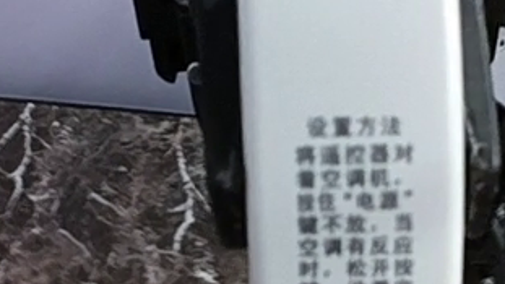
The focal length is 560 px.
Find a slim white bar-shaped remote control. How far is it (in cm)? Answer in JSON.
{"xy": [348, 15], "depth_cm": 6.7}
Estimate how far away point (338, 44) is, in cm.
6.7
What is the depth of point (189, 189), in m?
0.512
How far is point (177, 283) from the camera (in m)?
0.422
